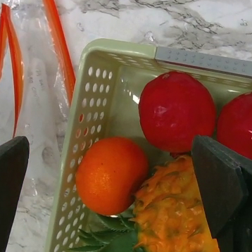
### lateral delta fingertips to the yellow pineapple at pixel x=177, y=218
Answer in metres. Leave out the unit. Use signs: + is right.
+0.049

